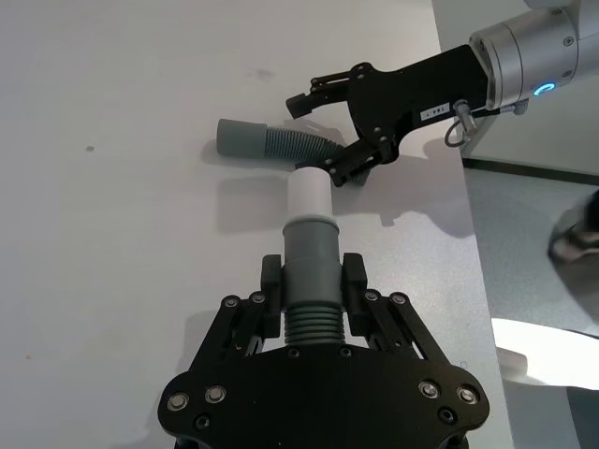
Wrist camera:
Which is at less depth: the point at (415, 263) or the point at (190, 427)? The point at (190, 427).
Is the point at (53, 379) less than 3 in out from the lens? No.
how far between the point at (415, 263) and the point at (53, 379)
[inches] About 9.5 in.
